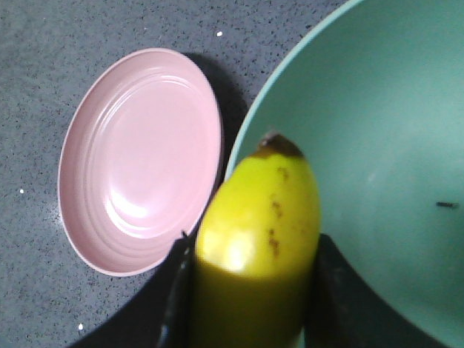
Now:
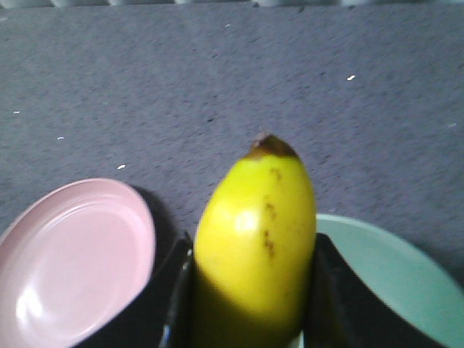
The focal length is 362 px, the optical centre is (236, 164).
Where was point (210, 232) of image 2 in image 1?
moved
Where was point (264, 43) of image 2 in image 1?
out of view
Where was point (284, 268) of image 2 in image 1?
moved
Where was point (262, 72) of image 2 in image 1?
out of view
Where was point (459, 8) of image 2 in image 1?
out of view
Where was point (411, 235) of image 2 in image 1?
out of view
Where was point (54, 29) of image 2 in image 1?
out of view
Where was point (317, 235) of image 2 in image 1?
on the gripper
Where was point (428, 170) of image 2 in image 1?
out of view
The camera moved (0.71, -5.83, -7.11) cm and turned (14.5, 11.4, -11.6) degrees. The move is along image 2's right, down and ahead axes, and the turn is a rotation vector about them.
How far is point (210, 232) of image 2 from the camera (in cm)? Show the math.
Same point in image 1: it moved, so can't triangulate
Depth by eye ≈ 9.2 cm
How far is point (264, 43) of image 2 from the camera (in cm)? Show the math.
Same point in image 1: out of view, so can't triangulate
Depth by eye ≈ 48.3 cm
